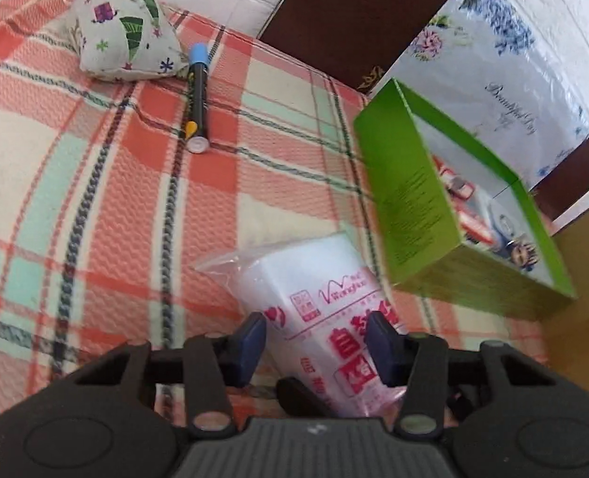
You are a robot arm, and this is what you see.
Operator: Pick the farther one: point [488, 181] or point [462, 190].
Robot: Looks like point [488, 181].
Operator: What's the distance from my viewpoint to point [428, 45]?
Robot: 38.9 cm, roughly.
Operator: So which is further, point [577, 289] or point [554, 232]?
Robot: That would be point [554, 232].
